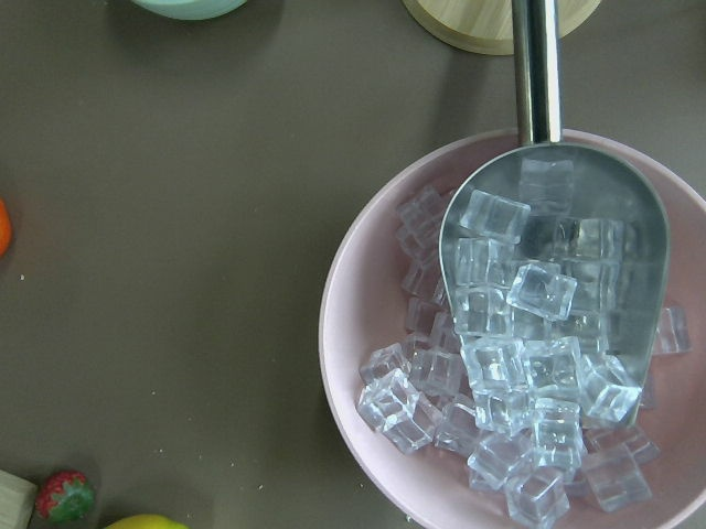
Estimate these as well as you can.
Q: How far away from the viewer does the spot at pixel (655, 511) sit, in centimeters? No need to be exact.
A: 23 centimeters
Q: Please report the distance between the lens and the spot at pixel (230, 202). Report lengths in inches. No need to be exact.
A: 14 inches
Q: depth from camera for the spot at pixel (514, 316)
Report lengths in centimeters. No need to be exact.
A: 25 centimeters
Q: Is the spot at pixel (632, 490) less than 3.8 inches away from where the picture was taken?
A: no
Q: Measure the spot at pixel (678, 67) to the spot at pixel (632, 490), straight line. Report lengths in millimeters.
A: 265 millimeters
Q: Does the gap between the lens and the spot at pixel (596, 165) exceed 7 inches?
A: yes
